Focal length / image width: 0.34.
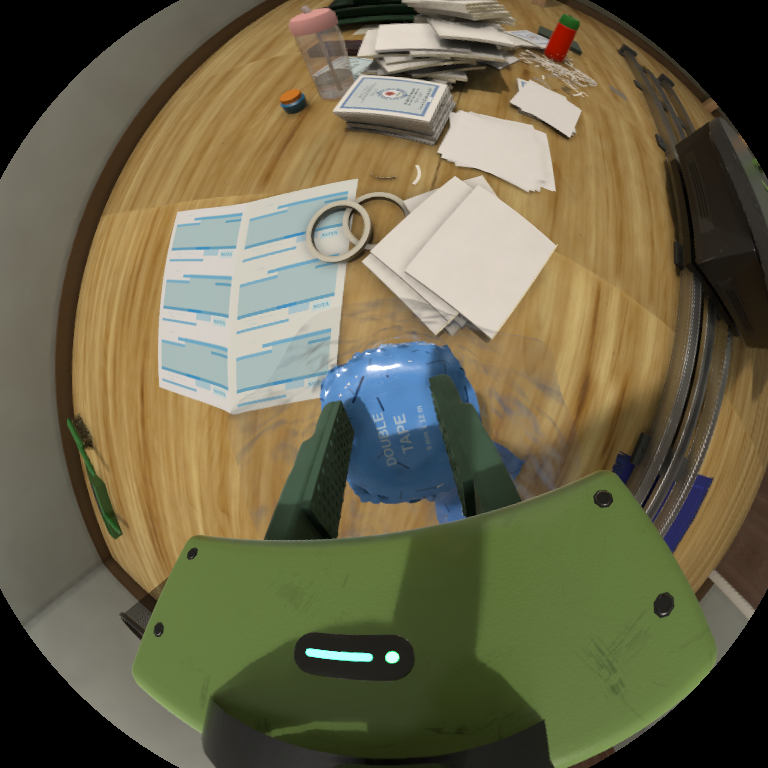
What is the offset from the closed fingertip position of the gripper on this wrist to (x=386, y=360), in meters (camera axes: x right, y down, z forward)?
(-0.002, -0.022, 0.012)

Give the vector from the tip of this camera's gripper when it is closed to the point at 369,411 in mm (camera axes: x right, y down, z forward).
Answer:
(-12, 10, 21)

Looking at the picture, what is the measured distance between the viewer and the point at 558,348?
310 mm

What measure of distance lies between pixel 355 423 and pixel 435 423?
52mm

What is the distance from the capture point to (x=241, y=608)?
0.105 feet

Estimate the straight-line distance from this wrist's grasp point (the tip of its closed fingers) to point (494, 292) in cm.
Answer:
20.4

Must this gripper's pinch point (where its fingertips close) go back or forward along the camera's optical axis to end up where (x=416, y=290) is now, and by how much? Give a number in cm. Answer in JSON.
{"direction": "forward", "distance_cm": 13.6}

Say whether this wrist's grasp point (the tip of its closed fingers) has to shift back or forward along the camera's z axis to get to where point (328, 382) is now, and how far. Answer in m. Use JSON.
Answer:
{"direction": "forward", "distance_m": 0.021}

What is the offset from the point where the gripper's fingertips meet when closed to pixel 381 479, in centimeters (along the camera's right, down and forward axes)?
(-0.5, 5.8, 2.4)

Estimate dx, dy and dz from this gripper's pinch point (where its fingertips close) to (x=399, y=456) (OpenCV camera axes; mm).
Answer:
(7, 41, 24)

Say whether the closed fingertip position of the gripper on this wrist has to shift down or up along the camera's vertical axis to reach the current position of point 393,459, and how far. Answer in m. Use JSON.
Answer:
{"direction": "down", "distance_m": 0.043}

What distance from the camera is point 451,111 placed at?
0.835ft

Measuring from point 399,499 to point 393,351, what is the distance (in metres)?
0.10

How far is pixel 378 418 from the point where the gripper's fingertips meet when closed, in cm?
2.7

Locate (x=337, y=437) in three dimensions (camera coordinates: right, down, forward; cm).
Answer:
(-2.1, 2.4, 11.4)

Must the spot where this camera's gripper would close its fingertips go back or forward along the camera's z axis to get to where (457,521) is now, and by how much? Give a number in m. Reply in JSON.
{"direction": "back", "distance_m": 0.102}

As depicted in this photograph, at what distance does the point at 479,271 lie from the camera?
0.869 ft

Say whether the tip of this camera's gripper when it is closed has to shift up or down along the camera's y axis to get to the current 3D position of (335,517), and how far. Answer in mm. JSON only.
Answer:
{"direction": "down", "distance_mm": 42}

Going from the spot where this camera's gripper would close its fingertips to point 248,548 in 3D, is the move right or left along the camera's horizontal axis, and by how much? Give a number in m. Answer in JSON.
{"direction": "left", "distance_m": 0.034}

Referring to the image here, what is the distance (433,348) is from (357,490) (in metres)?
0.11
